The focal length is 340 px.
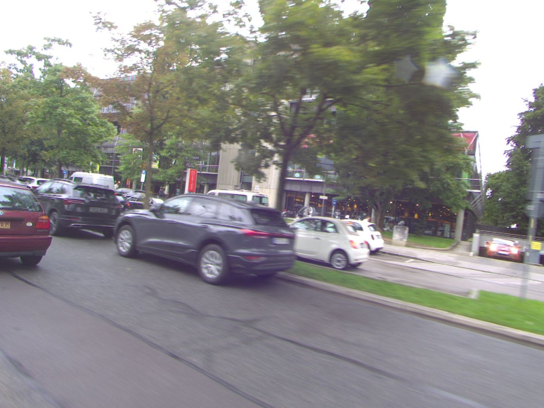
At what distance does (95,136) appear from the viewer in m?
17.6

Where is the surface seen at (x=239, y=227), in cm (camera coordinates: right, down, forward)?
(-60, 43, 628)

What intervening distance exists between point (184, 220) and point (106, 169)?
58.0m

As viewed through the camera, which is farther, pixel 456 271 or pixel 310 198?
pixel 310 198

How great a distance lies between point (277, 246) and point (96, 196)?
21.8 ft

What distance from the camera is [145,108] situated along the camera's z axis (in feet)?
39.5

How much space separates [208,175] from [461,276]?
37.4 metres

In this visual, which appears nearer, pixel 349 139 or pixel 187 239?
pixel 187 239

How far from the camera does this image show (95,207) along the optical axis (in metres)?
10.1

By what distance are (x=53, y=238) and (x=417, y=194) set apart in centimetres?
2601

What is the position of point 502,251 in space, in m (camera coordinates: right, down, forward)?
(13.74, 2.68, 19.01)

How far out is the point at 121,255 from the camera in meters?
8.29

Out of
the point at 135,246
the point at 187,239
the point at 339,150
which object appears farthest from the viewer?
the point at 339,150

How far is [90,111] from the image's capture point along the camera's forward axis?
1575cm

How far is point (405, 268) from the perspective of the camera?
12.6 metres

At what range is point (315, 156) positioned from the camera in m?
11.1

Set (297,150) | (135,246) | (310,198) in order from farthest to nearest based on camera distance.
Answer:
(310,198)
(297,150)
(135,246)

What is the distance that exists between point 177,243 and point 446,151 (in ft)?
21.7

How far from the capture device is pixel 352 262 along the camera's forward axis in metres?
9.72

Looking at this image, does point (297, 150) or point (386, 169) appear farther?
point (297, 150)

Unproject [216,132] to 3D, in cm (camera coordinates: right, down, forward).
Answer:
(-188, -234, 1163)

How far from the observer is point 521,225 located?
36421mm

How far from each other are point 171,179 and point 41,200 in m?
35.5
